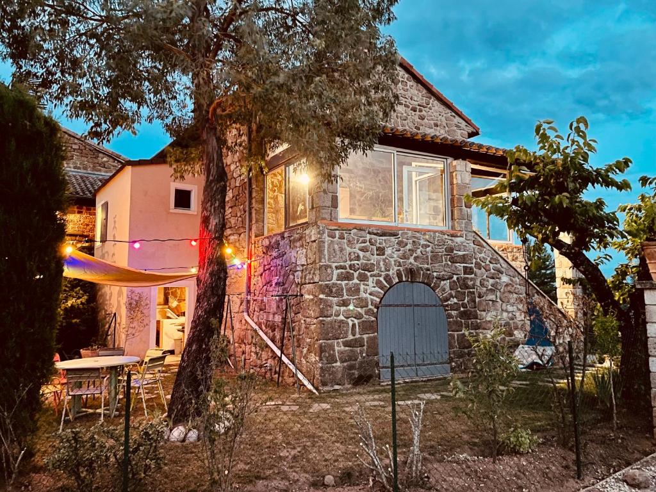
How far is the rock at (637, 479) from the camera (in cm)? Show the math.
Edges: (622, 480), (651, 478)
Real size ~ 22.2 cm
Size in pixels = sqrt((651 - 622)**2 + (480 - 478)**2) = 29 px
Focal length ~ 480 px
Depth = focal length * real size / size in pixels = 480 * 22.2 / 29 = 367.4 cm
